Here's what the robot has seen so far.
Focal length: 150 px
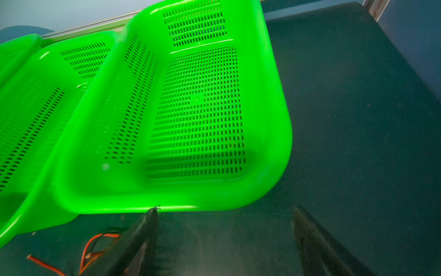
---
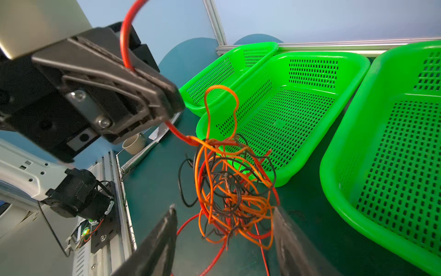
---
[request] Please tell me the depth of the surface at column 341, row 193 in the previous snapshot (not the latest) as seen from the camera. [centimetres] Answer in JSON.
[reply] {"value_cm": 19.7}
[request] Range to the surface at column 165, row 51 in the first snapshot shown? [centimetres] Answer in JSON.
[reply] {"value_cm": 37.6}
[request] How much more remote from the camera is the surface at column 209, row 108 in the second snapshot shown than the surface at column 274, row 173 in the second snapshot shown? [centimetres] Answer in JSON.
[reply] {"value_cm": 19.0}
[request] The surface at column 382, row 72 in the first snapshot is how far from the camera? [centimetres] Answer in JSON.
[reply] {"value_cm": 26.7}
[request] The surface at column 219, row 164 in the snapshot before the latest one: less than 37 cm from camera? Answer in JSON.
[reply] {"value": true}
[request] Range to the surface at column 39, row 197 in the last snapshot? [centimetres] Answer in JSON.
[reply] {"value_cm": 32.6}
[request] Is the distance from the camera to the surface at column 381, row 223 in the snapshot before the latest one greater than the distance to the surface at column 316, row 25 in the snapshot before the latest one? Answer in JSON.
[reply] {"value": false}
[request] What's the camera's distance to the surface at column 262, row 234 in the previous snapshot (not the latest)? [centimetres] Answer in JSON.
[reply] {"value_cm": 19.4}
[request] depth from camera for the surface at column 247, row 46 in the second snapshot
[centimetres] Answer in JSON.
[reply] {"value_cm": 65.7}
